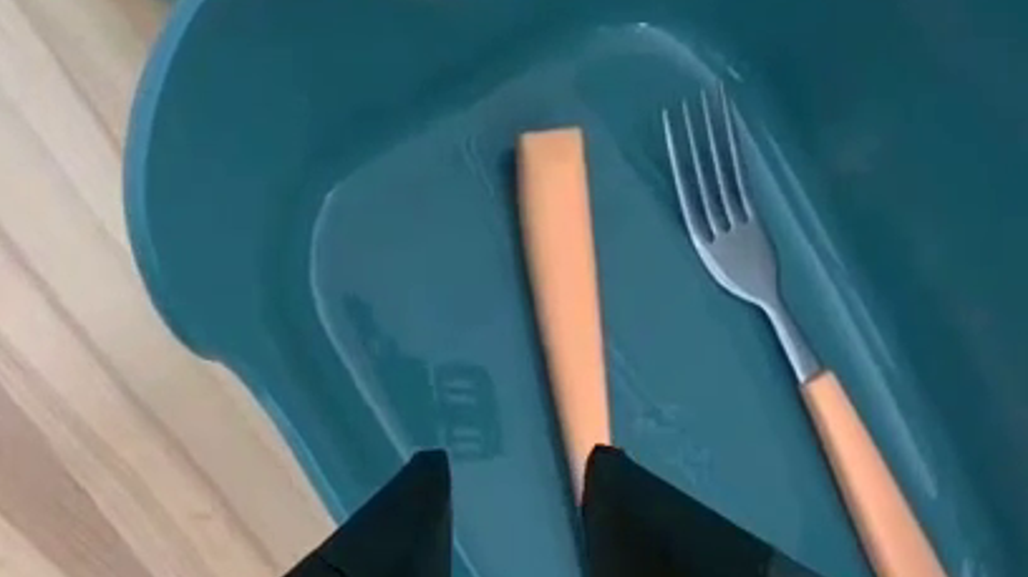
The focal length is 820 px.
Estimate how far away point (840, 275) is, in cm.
25.0
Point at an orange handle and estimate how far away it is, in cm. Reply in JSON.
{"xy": [558, 217], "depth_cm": 22.9}
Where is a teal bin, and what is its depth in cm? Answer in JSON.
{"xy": [976, 36], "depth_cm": 18.1}
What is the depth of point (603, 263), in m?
0.242
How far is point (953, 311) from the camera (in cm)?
22.7
